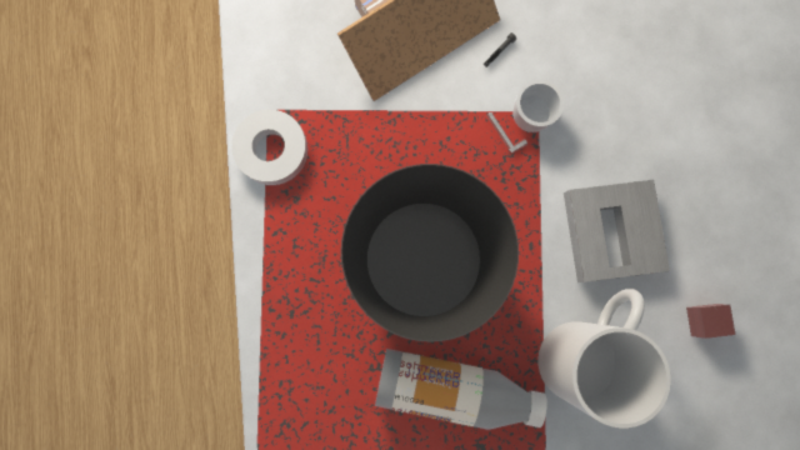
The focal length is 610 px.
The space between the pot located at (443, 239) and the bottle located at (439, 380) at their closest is 3 cm.
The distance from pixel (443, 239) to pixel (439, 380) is 14 cm.
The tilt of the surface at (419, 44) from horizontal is 43°.
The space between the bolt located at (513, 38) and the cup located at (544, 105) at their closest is 4 cm.
